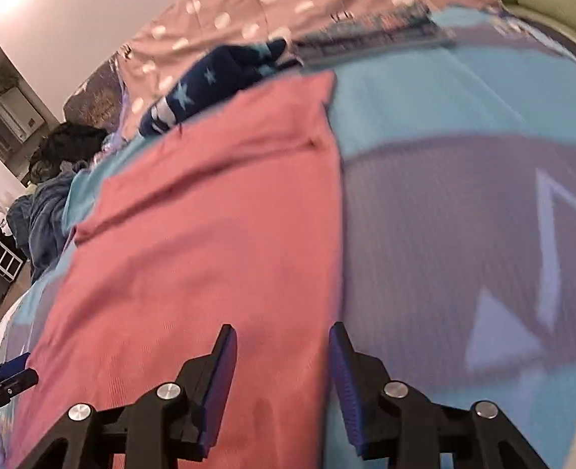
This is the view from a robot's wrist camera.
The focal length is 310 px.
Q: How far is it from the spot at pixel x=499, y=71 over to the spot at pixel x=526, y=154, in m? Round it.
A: 0.19 m.
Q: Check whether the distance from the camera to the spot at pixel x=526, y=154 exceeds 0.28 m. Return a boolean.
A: False
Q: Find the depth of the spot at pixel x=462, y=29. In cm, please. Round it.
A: 41 cm.
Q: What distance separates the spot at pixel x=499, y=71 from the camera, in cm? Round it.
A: 27 cm.
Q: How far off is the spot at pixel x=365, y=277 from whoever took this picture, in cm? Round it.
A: 15 cm.
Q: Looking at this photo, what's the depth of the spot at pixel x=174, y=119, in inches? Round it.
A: 23 in.
